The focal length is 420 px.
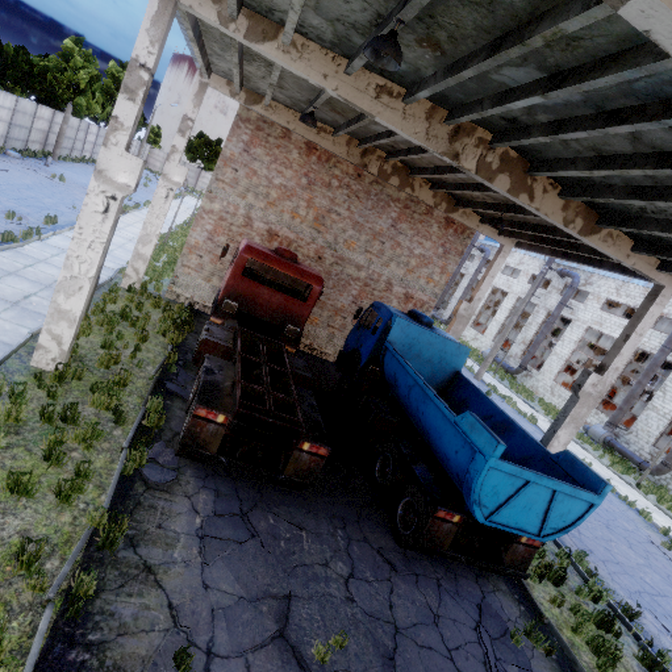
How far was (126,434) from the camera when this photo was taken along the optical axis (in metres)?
8.11

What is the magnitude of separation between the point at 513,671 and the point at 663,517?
18174 millimetres

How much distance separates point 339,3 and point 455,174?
7.24 meters

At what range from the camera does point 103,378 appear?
9392mm

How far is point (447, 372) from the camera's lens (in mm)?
13640

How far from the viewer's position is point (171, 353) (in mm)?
11482

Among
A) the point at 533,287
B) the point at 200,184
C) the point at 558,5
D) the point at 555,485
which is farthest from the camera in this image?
the point at 200,184

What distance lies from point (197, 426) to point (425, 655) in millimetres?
5255

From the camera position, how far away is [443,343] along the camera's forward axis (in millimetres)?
13398

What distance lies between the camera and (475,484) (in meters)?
7.82

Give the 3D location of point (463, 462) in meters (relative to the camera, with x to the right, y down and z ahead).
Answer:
(2.43, 2.42, 8.41)

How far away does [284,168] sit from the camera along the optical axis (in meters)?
15.4

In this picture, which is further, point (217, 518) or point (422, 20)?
point (217, 518)

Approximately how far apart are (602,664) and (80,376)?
11967 mm

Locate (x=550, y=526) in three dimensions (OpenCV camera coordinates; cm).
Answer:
(413, 368, 862)

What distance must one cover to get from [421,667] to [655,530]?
1690 centimetres

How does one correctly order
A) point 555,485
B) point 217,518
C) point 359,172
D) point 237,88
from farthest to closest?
point 359,172 → point 237,88 → point 555,485 → point 217,518

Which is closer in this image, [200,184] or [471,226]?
[471,226]

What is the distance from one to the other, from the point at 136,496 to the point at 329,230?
12264mm

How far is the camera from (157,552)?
20.3ft

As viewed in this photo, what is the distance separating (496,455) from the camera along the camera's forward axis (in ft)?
25.1

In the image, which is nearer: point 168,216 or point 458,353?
point 458,353

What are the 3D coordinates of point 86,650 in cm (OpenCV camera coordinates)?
(-282, 352, 469)
